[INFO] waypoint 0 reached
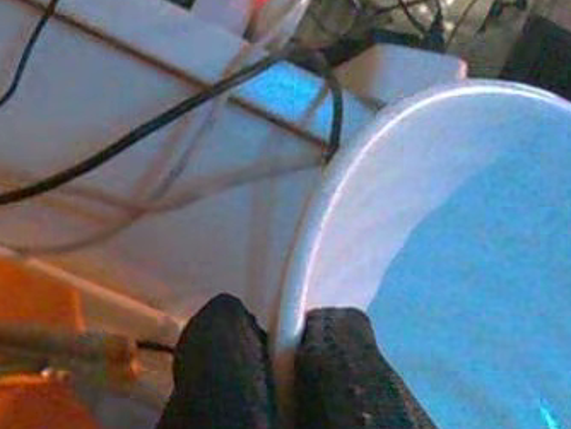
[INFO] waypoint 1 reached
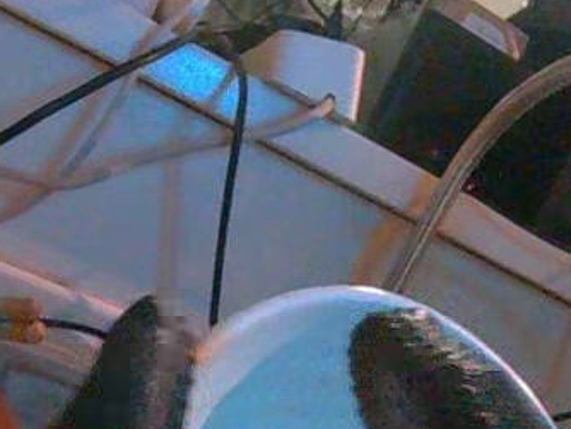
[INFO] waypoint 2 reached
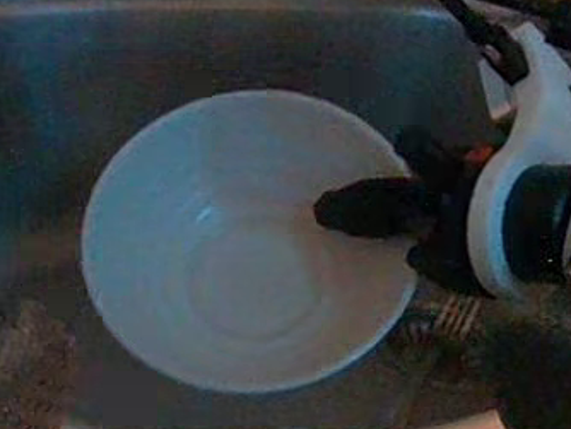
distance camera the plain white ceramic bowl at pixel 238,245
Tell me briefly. Somewhere near 0.356m.
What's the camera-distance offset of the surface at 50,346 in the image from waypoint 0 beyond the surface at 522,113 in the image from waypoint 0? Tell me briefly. Just about 0.060m.
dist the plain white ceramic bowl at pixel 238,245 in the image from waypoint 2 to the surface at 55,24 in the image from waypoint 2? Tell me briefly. Around 0.181m.
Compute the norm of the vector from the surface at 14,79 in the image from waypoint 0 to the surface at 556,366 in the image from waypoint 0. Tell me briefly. About 0.376m apart.
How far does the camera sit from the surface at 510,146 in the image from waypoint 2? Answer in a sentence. It's 0.272m away.
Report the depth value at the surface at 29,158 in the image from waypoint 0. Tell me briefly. Approximately 0.449m.
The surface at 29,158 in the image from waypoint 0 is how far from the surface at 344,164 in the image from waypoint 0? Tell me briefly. Estimated: 0.392m.
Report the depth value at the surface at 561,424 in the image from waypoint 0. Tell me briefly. Roughly 0.183m from the viewpoint.
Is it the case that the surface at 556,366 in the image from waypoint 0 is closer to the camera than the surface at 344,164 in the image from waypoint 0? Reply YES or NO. NO
